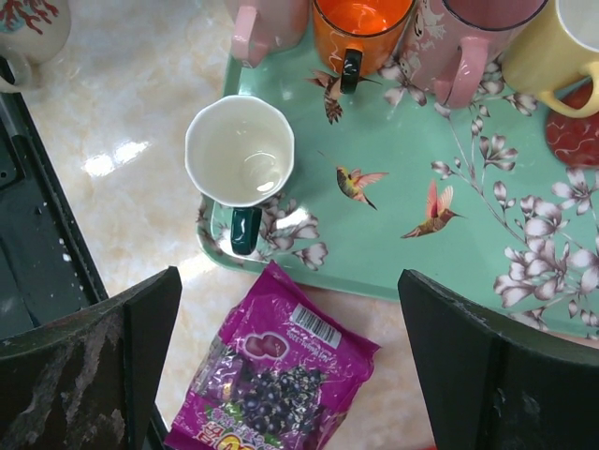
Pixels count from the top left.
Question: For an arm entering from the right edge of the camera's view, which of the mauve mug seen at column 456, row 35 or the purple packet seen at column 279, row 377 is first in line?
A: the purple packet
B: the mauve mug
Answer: B

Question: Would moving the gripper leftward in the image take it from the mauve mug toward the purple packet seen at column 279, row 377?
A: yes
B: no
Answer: A

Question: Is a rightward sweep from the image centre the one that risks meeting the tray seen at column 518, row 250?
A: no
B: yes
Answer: B

